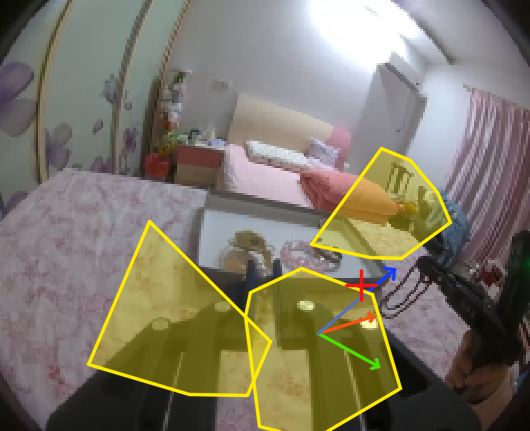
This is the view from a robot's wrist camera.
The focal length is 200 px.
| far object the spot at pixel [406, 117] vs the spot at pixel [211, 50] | the spot at pixel [406, 117] |
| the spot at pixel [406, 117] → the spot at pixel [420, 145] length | 0.49 m |
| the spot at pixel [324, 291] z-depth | 0.28 m |
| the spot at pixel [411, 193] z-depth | 2.40 m |
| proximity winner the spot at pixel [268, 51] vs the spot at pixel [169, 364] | the spot at pixel [169, 364] |
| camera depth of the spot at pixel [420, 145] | 2.27 m |
